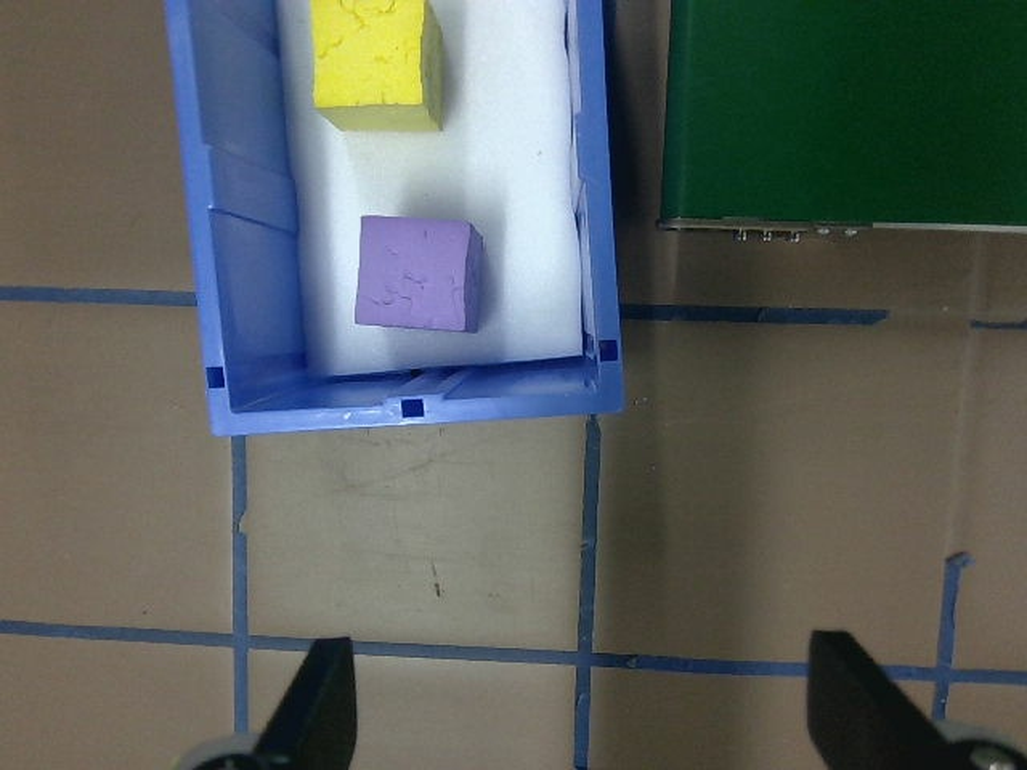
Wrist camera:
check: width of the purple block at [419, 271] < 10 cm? yep
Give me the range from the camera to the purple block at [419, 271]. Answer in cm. 39.2 cm
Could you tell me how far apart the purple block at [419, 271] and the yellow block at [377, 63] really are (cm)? 10.8 cm
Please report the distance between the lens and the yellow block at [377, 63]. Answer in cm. 38.2 cm
